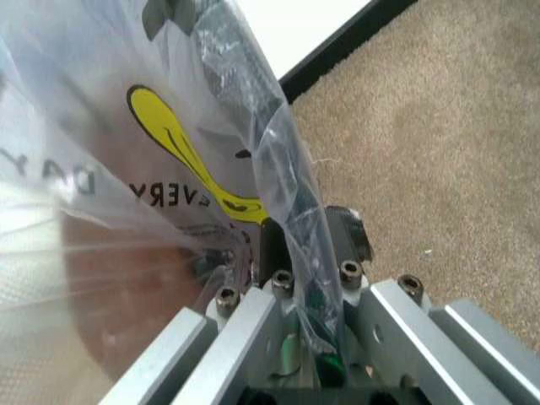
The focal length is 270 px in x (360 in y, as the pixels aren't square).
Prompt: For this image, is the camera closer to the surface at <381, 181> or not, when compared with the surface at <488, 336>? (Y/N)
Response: N

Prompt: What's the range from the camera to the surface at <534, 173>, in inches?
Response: 12.8 inches

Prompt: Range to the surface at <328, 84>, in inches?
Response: 19.1 inches

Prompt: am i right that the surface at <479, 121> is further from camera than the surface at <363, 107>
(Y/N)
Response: N

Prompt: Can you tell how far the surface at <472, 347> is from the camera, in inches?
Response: 2.6 inches

